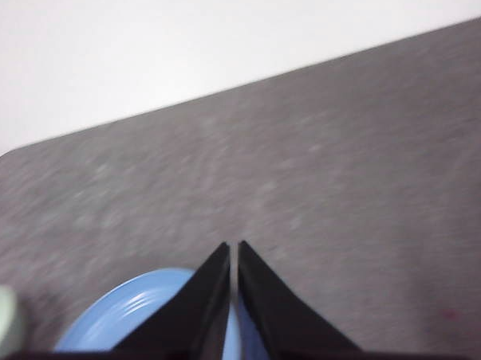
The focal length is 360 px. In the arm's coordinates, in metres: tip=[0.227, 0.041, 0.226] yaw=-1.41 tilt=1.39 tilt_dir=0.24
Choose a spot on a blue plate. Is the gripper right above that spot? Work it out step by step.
Blue plate: at (125, 316)
Spot straight below the gripper: below the image
Offset right in the image ≈ -0.202 m
Offset up in the image ≈ 0.149 m
Image right, in the arm's axes = (cos(yaw), sin(yaw)) = (cos(-1.41), sin(-1.41)) = (0.160, -0.987)
Image up, in the arm's axes = (-sin(yaw), cos(yaw)) = (0.987, 0.160)
Move = offset right × image right + offset up × image up = -0.202 × (0.160, -0.987) + 0.149 × (0.987, 0.160) = (0.115, 0.223) m
Target = tip + move = (0.227, 0.041) + (0.115, 0.223) = (0.342, 0.264) m
Length of the move = √(0.115² + 0.223²) = 0.251 m
Lined up (within 0.02 m)? 0.251 ≥ 0.02, so no
